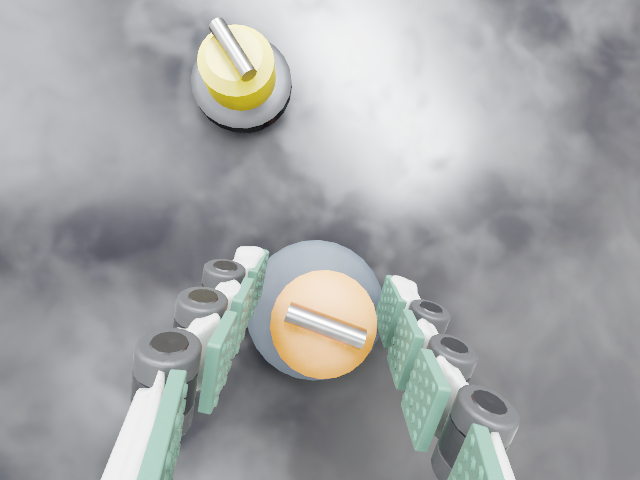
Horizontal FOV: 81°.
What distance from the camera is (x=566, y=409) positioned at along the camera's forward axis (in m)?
0.193

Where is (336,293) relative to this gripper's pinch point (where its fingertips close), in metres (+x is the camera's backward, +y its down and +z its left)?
(0.026, -0.008, -0.004)

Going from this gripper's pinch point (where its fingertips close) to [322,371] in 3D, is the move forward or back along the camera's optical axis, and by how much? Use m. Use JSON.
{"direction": "back", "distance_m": 0.027}

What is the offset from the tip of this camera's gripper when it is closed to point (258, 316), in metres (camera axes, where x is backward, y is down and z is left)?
(-0.030, 0.011, 0.030)

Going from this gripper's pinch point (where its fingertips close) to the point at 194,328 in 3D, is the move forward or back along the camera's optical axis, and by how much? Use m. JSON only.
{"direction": "back", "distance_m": 0.049}

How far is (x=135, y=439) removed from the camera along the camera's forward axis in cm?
6.4

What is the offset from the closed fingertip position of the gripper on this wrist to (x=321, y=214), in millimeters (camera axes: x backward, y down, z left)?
(-48, -39, 0)

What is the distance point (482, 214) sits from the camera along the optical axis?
0.658 feet

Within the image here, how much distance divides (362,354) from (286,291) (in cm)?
3.3

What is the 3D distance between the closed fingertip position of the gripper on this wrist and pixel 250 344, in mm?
59

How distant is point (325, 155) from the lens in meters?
0.198

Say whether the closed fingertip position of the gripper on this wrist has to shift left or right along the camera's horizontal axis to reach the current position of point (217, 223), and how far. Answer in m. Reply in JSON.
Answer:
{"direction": "left", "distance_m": 0.054}

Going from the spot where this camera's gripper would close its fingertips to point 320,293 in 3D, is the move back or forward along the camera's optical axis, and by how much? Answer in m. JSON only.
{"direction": "back", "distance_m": 0.026}

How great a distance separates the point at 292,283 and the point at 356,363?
34mm

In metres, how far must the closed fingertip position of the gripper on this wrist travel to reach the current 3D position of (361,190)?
0.075

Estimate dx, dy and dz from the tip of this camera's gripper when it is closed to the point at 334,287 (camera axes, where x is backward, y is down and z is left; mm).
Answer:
(25, -10, -4)

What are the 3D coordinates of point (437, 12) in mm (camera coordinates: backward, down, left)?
(-211, -129, -67)

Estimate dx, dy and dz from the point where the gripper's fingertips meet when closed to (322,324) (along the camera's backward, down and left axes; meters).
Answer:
(0.031, 0.001, 0.000)

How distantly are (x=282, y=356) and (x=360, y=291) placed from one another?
0.110ft

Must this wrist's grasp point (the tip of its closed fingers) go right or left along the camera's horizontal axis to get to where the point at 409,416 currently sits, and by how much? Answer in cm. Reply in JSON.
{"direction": "right", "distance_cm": 2.5}
